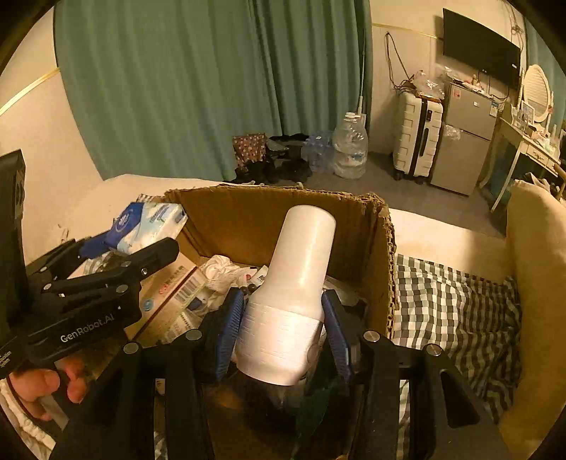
From where the picture was taken, pixel (107, 209) is about 37 cm away.
From the lens, pixel (370, 364) is about 6 cm away.
From the viewpoint of this photo, pixel (265, 377) is 9 cm away.
